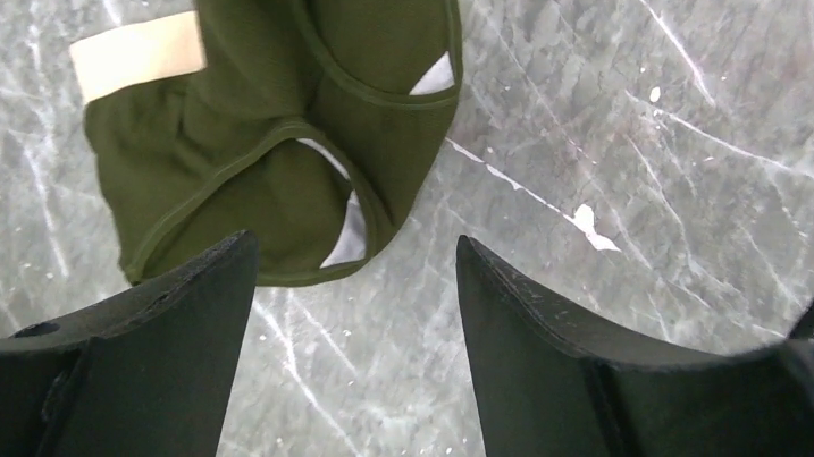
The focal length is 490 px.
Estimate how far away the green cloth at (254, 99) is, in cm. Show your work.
Actual span ≈ 20.3 cm
Edges: (99, 99), (456, 99)
Span in the image = 456 − 99 = 357 px
Distance = focal length × actual span / span in the image = 490 × 20.3 / 357 = 27.9 cm
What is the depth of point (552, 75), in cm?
27.7
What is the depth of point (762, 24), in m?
0.269
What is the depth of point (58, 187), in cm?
29.6
